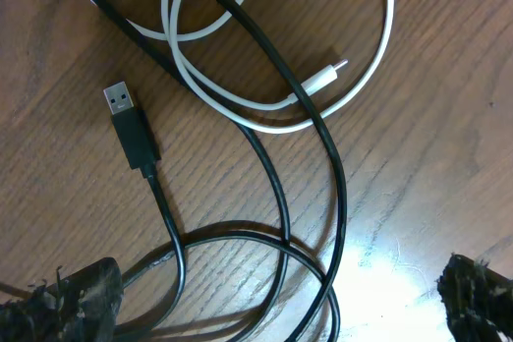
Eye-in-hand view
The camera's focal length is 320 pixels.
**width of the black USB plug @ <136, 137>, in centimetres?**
It's about 1.5 centimetres across.

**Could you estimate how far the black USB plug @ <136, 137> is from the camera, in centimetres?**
14.9 centimetres.

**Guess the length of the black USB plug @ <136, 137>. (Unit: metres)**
0.045 metres.

